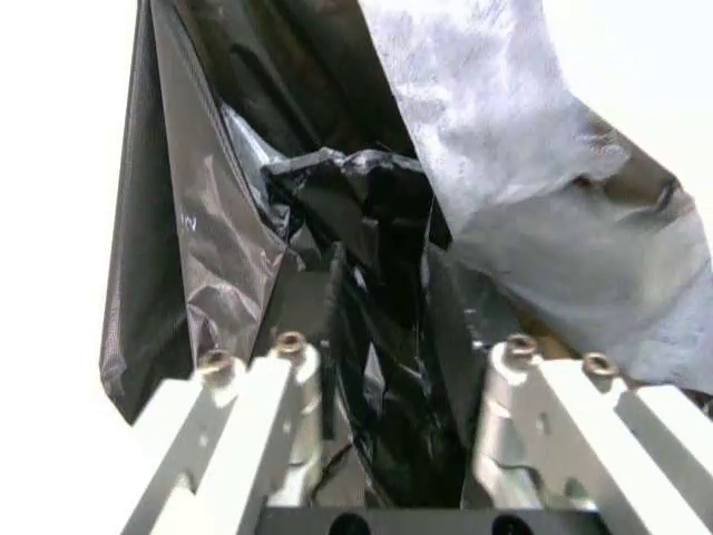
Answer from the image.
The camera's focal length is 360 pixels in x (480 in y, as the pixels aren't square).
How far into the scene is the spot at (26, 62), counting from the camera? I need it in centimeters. 17.7 cm
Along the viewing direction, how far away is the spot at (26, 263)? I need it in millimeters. 184 mm
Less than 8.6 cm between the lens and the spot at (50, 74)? no
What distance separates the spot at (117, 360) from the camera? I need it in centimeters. 16.6 cm
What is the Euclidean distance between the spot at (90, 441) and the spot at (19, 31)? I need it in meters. 0.165 m
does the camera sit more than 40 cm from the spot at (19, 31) no
